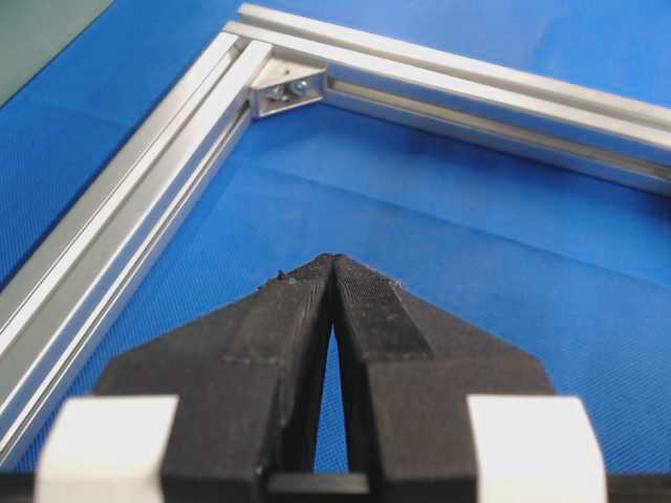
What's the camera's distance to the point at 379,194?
30.1 cm
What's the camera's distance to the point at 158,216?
27.2 cm
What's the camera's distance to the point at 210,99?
30.7 cm
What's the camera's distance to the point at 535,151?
30.8 cm
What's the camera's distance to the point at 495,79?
30.9 cm
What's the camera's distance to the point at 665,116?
29.0 cm
